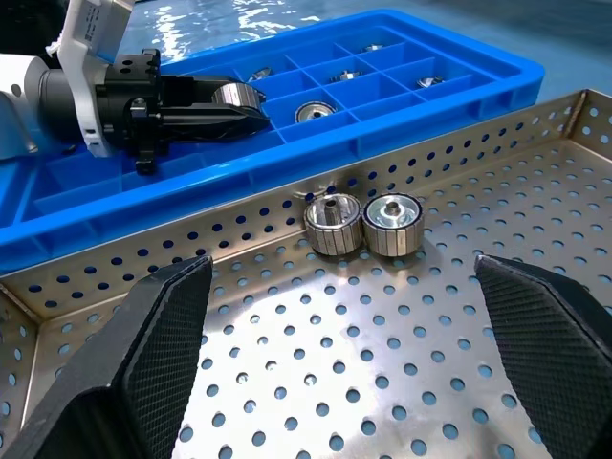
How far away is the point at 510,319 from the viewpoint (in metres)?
0.085

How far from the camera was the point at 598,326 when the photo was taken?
6.4cm

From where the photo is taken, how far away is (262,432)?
0.163 meters

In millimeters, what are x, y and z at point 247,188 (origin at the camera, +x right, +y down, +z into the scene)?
(-32, -25, 227)

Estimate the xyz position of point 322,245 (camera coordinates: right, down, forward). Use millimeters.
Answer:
(13, 9, 227)

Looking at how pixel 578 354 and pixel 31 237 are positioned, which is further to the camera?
pixel 31 237

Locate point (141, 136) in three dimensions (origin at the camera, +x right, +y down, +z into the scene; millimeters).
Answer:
(-104, -61, 242)

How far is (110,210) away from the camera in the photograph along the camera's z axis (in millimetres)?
196

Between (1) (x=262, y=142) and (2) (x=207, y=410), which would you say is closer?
(2) (x=207, y=410)

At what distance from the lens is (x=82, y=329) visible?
215mm

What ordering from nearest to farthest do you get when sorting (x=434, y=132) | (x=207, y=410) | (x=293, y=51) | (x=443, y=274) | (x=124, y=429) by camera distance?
(x=124, y=429), (x=207, y=410), (x=443, y=274), (x=434, y=132), (x=293, y=51)

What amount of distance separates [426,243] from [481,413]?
0.102 meters

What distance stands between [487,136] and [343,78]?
5.77 inches

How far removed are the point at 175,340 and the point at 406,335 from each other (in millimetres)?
141

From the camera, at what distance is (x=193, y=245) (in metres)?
0.229

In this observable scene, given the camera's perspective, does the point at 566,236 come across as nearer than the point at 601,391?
No

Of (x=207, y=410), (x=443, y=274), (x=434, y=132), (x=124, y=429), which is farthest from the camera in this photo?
(x=434, y=132)

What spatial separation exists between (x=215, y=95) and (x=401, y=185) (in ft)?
0.481

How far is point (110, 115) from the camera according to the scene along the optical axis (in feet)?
0.751

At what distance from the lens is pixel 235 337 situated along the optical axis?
0.199m

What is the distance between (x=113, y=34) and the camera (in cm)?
22.2

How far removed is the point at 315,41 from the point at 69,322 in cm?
34.8

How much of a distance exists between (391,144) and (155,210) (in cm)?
15.3
